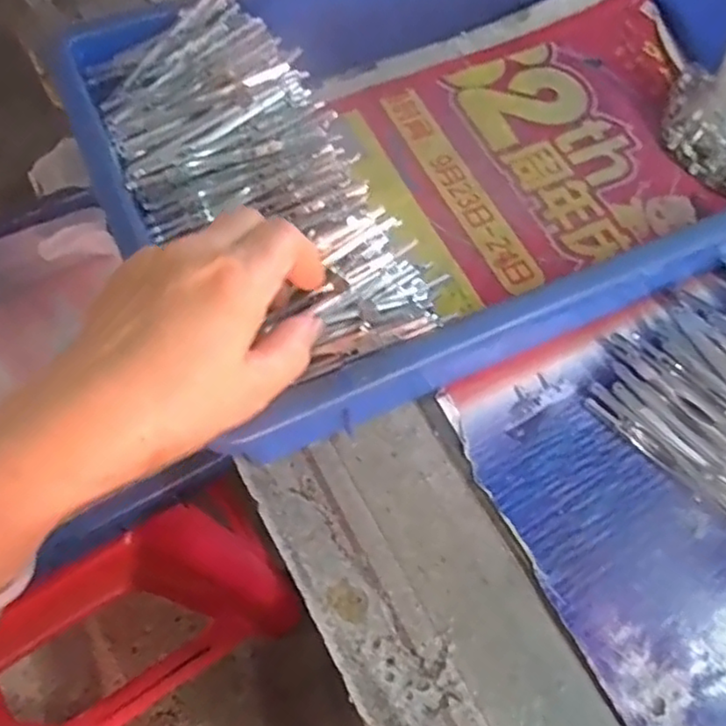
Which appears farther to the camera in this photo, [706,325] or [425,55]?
[425,55]

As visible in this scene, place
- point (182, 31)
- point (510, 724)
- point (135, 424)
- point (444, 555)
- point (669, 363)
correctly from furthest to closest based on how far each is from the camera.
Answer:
point (182, 31) → point (669, 363) → point (444, 555) → point (510, 724) → point (135, 424)

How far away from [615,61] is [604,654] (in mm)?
418

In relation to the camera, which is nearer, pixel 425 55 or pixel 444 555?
pixel 444 555

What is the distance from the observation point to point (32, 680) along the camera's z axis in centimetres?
90.4

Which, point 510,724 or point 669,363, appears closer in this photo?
point 510,724

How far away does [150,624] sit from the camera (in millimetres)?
946

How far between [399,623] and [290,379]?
131mm

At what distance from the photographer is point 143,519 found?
49.1 centimetres

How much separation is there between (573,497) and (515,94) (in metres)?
0.298

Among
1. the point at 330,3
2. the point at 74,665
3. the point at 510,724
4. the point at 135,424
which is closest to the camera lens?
the point at 135,424

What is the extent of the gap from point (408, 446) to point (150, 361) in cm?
16.1

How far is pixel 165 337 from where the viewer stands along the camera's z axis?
0.234 m

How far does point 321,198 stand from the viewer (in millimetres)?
318

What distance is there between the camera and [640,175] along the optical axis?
432 mm

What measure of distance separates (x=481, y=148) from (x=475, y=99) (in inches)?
1.84

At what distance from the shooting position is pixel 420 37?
1.617 ft

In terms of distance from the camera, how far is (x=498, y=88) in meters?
0.478

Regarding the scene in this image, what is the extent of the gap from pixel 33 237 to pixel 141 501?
0.271 meters

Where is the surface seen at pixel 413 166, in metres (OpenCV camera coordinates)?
(0.035, -0.130, 0.443)

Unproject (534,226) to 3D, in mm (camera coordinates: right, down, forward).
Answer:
(110, -86, 416)

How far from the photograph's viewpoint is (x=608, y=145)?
447mm

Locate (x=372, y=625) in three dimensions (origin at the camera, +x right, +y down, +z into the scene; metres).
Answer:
(0.005, 0.128, 0.304)
